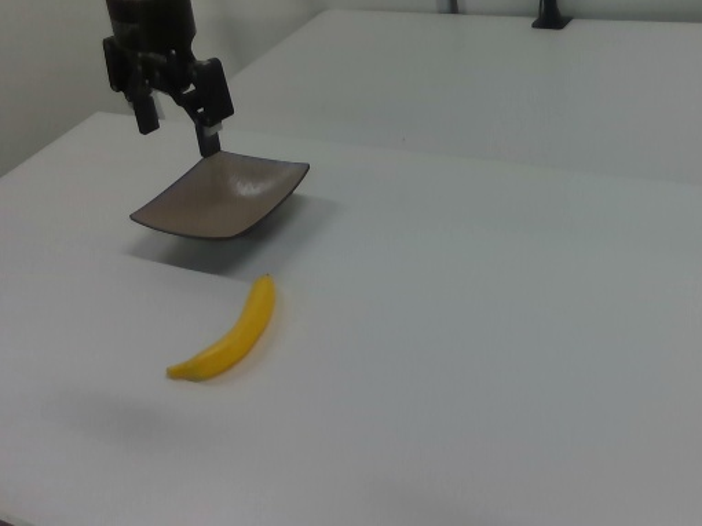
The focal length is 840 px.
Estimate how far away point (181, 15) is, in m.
0.780
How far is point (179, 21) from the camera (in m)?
0.779
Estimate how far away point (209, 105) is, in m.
0.793
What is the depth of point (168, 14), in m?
0.768
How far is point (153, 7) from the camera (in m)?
0.757
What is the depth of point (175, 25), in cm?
77.7
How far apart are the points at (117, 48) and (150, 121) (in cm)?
8.4
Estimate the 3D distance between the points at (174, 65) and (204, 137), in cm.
7.7
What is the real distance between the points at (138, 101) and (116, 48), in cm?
5.8
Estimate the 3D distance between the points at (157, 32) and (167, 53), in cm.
2.7
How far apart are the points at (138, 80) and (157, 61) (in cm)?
3.9
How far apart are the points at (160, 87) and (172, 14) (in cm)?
8.6
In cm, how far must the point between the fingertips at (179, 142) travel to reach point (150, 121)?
4.5
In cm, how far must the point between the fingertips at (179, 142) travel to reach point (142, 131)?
4.5
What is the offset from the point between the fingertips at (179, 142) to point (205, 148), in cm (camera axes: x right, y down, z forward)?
3.7, 0.8, -3.5
